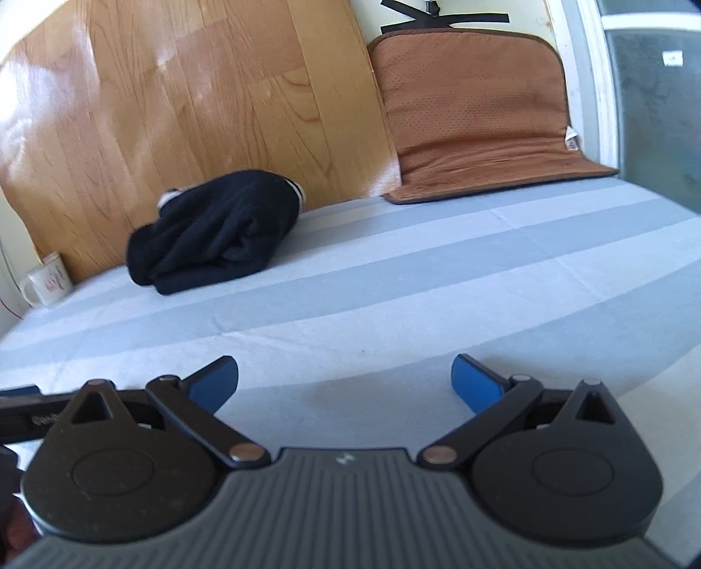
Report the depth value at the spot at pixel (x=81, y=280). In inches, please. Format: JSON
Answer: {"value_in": 17.1}
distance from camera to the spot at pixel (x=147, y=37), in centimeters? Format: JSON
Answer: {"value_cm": 28.6}
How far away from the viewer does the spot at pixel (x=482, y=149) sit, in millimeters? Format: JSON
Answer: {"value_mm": 379}
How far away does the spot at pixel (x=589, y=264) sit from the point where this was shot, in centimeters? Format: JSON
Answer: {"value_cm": 17.3}
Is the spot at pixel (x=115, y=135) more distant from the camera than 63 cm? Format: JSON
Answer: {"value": false}
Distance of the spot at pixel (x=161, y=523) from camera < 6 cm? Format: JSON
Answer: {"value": true}
